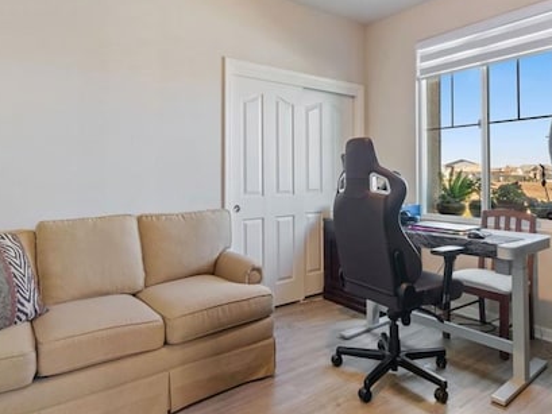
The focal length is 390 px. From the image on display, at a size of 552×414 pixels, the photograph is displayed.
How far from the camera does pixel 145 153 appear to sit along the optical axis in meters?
2.82

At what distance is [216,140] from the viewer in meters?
3.13

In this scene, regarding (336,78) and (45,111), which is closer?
(45,111)

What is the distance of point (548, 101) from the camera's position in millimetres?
2728

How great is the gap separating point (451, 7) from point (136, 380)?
3.54 m

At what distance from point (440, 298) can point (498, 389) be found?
0.59 meters

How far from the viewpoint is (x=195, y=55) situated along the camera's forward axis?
2.98m

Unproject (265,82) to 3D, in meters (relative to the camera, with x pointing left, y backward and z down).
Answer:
(0.09, -3.37, -1.08)

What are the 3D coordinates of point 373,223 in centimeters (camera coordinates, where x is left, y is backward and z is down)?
(-50, -198, 8)

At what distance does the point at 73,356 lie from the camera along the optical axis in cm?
174

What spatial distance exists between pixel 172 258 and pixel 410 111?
2504mm

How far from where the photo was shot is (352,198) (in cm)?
208

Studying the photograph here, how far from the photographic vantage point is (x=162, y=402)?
1.97 meters

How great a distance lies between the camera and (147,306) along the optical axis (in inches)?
84.3

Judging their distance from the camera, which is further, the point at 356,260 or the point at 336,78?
the point at 336,78

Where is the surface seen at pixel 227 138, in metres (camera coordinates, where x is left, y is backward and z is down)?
(0.39, -3.16, -0.56)

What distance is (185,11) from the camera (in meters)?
2.91

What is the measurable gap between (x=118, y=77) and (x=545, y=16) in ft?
9.92

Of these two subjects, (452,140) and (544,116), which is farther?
(452,140)

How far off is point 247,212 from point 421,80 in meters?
2.01

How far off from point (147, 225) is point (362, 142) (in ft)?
4.90

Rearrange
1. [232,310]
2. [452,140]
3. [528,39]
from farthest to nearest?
1. [452,140]
2. [528,39]
3. [232,310]

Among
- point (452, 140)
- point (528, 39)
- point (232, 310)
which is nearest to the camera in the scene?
point (232, 310)
